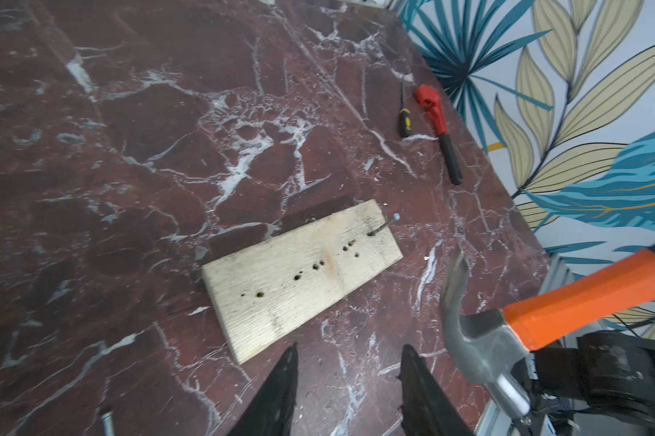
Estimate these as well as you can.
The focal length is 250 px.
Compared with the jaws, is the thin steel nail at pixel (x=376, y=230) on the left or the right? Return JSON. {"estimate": "right"}
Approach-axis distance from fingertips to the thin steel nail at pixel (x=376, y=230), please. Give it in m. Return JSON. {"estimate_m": 0.192}
